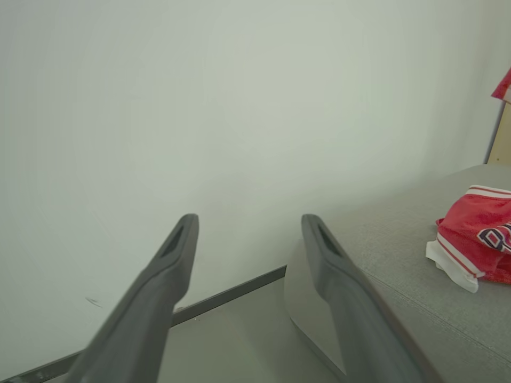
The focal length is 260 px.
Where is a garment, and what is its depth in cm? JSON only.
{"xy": [487, 247], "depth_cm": 35.1}
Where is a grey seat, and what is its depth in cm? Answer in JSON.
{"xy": [505, 334], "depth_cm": 32.5}
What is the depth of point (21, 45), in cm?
42.3
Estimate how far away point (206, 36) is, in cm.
56.8
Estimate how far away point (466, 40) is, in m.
1.073
